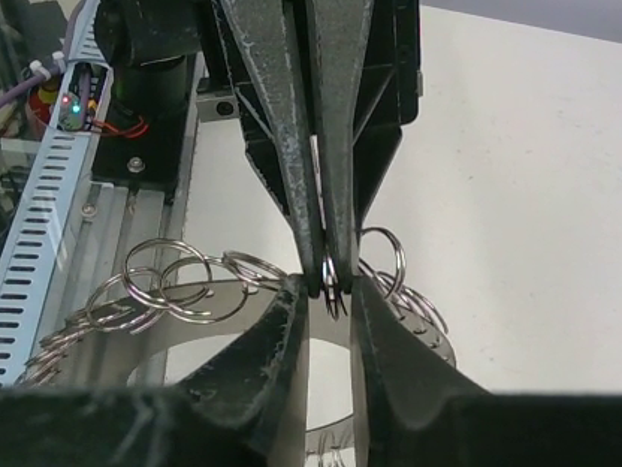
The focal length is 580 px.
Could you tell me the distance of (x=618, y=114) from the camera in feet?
2.268

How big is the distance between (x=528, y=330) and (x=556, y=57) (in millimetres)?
419

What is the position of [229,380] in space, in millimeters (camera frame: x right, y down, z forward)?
(-11, 21, 83)

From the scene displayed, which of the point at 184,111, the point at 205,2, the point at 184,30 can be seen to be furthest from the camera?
the point at 184,111

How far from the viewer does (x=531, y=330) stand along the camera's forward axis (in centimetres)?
48.9

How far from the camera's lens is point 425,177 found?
56.5cm

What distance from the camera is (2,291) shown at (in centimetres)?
42.3

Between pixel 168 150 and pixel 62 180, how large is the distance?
0.089 metres

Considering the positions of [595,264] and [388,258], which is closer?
[388,258]

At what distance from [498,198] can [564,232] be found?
0.237ft

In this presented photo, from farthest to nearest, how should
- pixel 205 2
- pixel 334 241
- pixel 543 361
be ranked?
pixel 543 361 > pixel 205 2 > pixel 334 241

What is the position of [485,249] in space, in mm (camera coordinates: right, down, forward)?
(160, 14, 529)

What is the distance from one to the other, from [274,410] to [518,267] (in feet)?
1.623

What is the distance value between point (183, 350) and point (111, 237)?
0.112 m

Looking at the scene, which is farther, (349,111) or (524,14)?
(524,14)

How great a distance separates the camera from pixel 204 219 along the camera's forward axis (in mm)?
487

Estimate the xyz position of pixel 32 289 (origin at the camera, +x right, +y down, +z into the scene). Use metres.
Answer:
(-0.200, 0.040, 0.427)

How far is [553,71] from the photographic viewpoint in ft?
2.346

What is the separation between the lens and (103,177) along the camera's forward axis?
0.488 meters

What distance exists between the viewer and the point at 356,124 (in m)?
0.162

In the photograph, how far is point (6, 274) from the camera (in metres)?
0.431

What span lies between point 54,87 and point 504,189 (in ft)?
1.467
